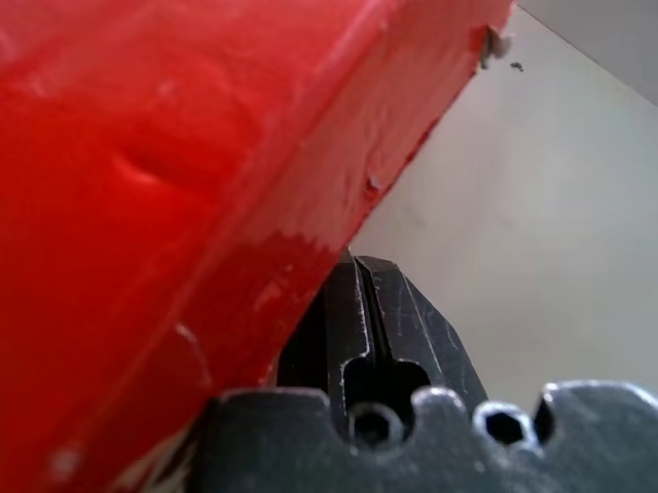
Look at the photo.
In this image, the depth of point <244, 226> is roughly 4.6 cm.
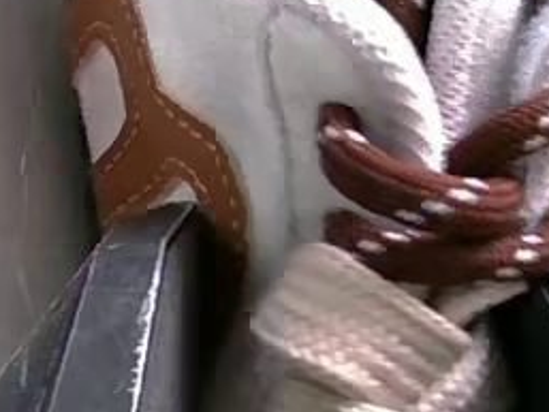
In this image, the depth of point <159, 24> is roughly 8.9 cm.
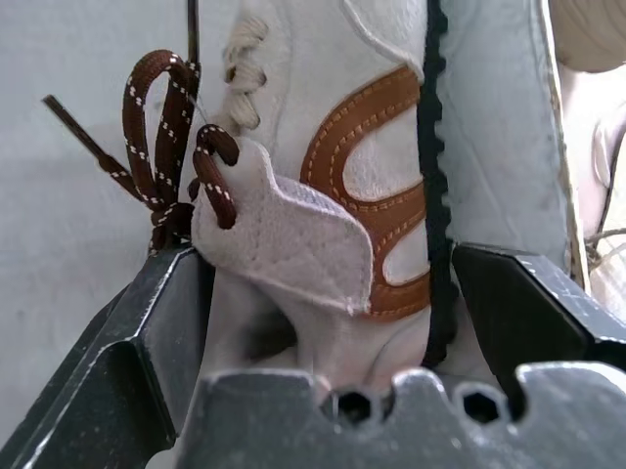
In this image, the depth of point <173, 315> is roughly 7.1 cm.
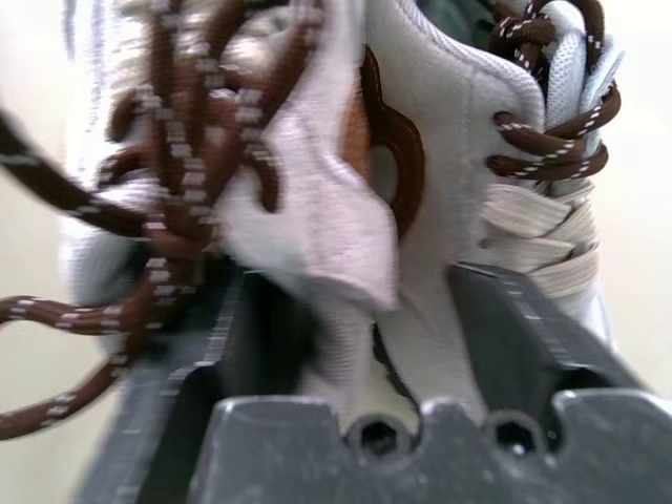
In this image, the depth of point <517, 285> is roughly 8.1 cm.
